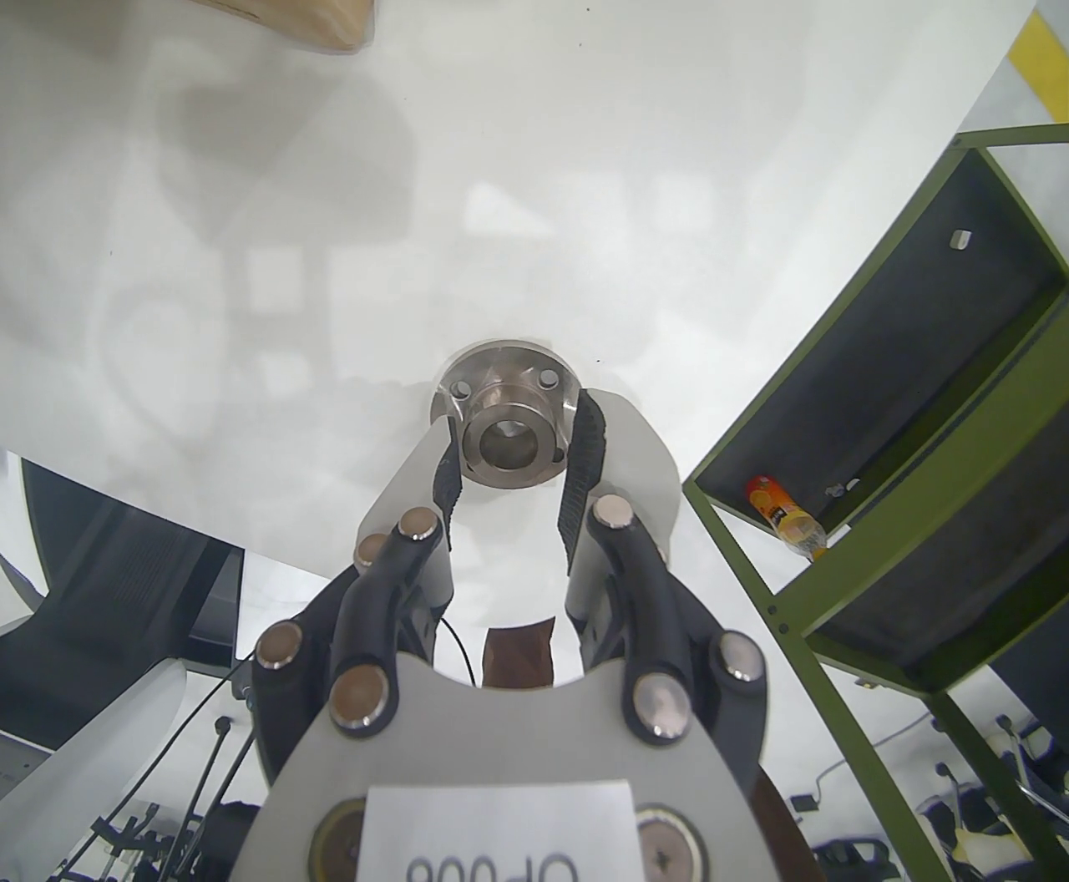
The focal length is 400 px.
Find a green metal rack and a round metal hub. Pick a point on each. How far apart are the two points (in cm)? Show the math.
Green metal rack: at (919, 468), depth ≈ 39.1 cm
Round metal hub: at (501, 392), depth ≈ 12.6 cm
Offset in the image plane ≈ 43.7 cm
Depth offset = 39.1 - 12.6 = 26.5 cm
Straight-line distance = sqrt(offset in the image plane^2 + depth offset^2) = sqrt(43.7^2 + 26.5^2) = 51.1 cm
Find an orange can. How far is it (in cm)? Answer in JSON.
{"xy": [781, 505], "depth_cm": 68.9}
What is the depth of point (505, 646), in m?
0.64
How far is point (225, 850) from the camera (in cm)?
82.4
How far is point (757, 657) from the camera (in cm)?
6.6
